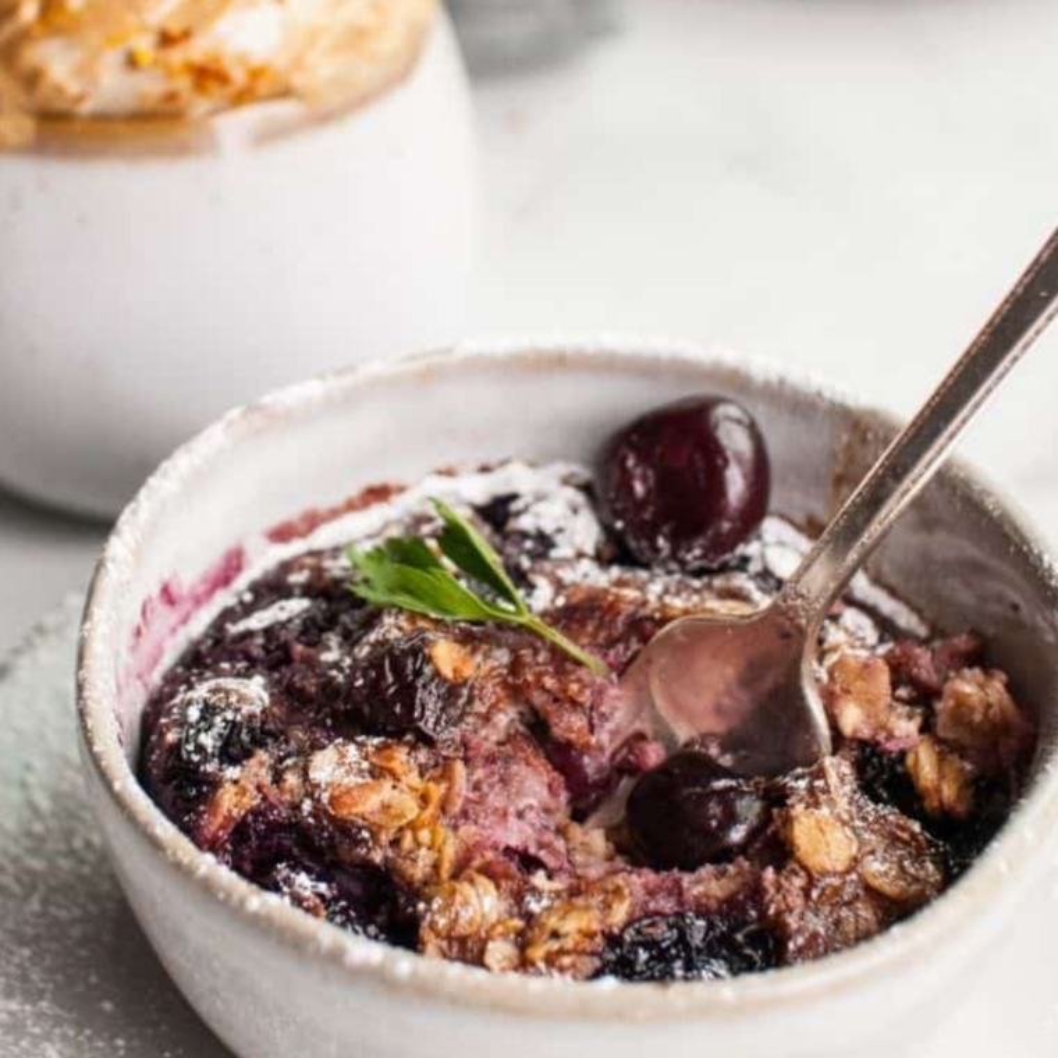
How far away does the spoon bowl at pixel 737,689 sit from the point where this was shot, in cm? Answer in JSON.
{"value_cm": 41.8}
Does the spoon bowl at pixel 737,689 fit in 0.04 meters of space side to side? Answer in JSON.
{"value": true}
